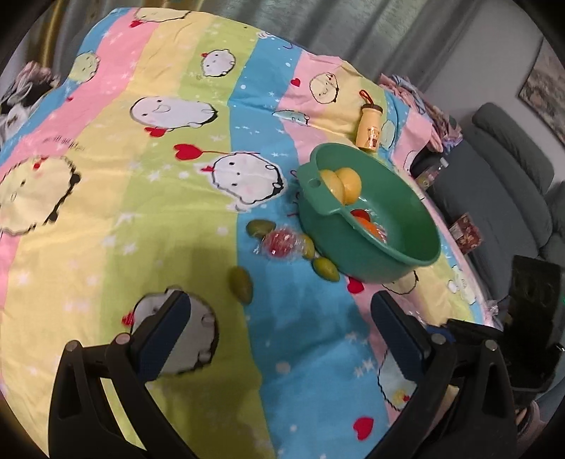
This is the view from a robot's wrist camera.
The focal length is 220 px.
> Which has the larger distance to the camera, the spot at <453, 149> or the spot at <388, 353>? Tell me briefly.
The spot at <453, 149> is further.
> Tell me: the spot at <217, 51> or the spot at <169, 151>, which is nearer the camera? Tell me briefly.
the spot at <169, 151>
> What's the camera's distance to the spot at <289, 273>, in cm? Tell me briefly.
About 20.7 centimetres.
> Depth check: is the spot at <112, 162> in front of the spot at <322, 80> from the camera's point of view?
yes
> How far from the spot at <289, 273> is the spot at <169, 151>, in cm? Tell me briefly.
Best guess: 21.5 centimetres.
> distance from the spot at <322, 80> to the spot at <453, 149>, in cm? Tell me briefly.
Roughly 66.5 centimetres in a straight line.
